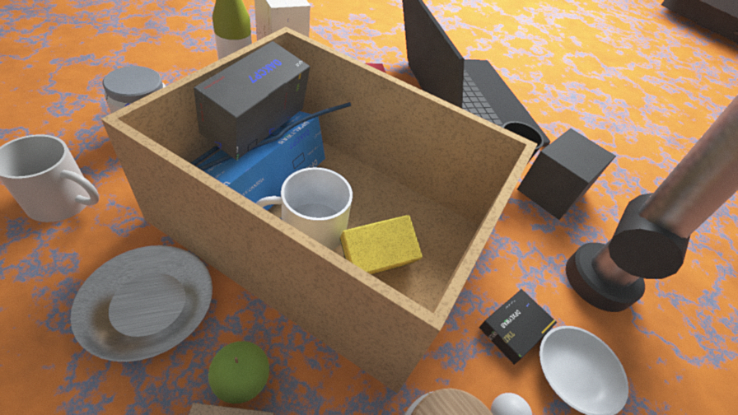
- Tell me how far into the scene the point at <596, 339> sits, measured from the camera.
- approx. 50.7 cm
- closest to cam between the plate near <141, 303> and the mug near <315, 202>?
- the plate
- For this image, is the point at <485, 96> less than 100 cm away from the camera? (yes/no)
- yes
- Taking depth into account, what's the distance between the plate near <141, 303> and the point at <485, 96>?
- approx. 73.4 cm
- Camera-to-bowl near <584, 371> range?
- approx. 49.6 cm
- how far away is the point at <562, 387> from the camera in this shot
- approx. 47.9 cm
